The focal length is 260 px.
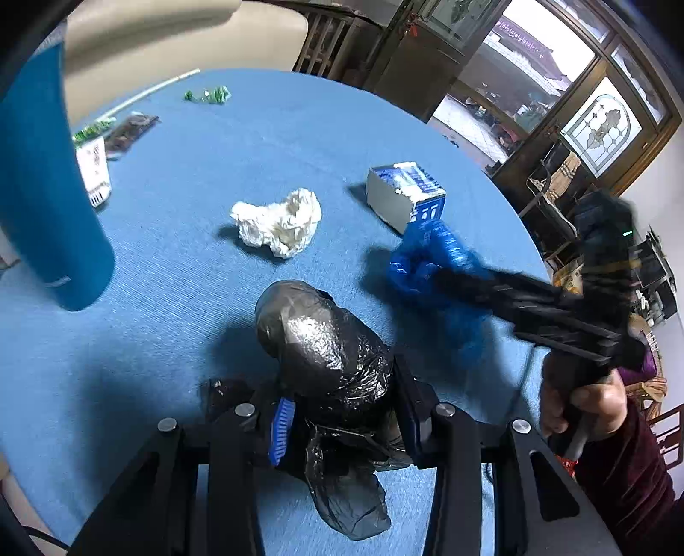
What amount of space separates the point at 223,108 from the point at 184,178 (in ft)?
0.585

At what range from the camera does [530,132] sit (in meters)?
1.729

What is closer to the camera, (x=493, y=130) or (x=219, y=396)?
(x=219, y=396)

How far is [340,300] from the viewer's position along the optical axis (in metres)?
0.203

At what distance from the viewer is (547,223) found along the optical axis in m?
2.067

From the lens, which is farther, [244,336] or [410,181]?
[410,181]

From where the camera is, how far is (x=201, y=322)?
155mm

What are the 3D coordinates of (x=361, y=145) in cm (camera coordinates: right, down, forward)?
(3.0, -21.8, 34.3)

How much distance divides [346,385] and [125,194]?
252 millimetres

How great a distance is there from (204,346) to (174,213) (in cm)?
12.0

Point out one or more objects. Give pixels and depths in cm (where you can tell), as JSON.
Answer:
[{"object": "black bag", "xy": [325, 342], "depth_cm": 9.3}, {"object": "bottle", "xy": [43, 193]}, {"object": "tissue", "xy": [278, 220], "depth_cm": 18.2}]

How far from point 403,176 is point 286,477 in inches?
11.08

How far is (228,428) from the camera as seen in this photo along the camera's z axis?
67mm

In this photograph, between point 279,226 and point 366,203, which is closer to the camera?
point 279,226

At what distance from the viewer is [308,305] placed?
0.095m

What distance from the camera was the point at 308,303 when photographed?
9.6cm

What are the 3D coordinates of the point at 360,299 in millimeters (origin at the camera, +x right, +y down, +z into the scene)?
(15, 4, 209)

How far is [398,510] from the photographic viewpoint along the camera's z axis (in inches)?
5.33
